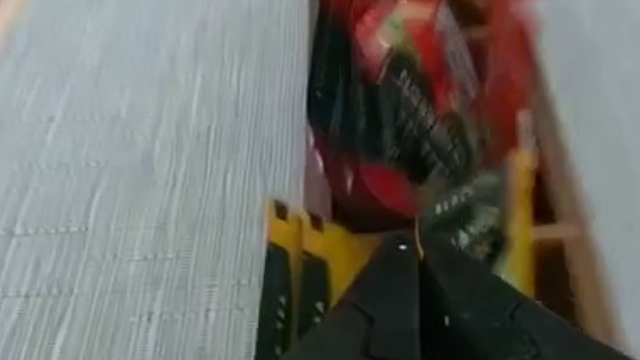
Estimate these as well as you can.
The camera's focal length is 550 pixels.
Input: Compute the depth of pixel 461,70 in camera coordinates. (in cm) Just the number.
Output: 15.4
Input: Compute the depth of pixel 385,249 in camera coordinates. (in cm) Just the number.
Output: 9.5
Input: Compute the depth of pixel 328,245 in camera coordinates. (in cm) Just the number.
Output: 13.1
